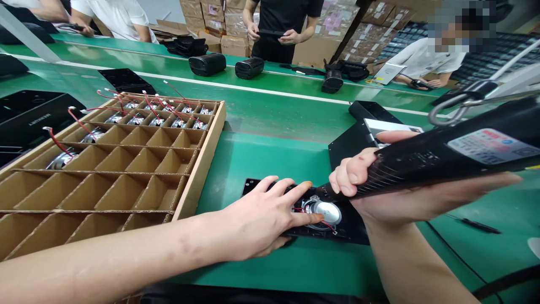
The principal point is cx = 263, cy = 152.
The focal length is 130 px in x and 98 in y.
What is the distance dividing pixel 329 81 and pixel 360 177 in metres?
0.842

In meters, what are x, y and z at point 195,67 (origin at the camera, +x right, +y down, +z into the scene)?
(-0.340, -0.563, 0.663)

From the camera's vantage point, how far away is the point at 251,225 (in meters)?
0.149

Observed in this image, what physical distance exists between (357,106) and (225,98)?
0.561m

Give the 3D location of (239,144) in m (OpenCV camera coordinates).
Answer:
(-0.067, -0.028, 0.373)

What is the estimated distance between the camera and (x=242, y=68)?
2.263 ft

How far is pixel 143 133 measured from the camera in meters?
0.301

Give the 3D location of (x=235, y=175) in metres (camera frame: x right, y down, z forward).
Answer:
(-0.065, 0.071, 0.307)

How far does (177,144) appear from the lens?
28.5 centimetres

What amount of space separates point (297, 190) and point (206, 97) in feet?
1.959

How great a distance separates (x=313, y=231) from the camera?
226 mm

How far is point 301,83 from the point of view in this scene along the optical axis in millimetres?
831

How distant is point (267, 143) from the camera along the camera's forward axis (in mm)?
388

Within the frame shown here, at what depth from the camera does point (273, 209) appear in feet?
0.561

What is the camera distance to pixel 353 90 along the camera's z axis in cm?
99.9
